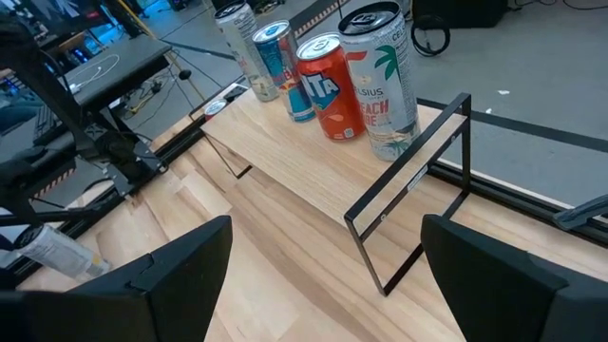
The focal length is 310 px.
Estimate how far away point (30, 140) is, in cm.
112.6
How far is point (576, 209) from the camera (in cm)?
35.5
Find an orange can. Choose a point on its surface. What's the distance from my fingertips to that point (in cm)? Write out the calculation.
Where the fingertips would meet: pixel (331, 225), depth ≈ 10.9 cm
Orange can: pixel (321, 62), depth ≈ 32.5 cm
Forward = object depth - fingertip depth = 32.5 - 10.9 = 21.6 cm
Right of the fingertips ≈ 1.1 cm
Down from the fingertips ≈ -13.5 cm
Distance = √(forward² + right² + down²) = √(21.6² + 1.1² + (-13.5)²) = 25.5 cm
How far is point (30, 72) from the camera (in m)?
0.59
